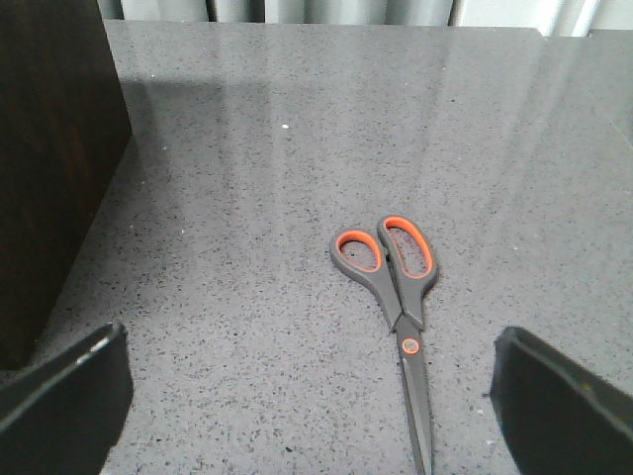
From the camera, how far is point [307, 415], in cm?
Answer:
28.5 cm
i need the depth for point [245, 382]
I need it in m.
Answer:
0.298 m
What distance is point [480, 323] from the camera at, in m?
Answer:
0.335 m
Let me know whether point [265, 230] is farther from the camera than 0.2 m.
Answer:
Yes
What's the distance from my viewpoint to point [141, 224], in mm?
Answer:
388 mm
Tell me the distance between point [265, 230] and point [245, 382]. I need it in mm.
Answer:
130 mm
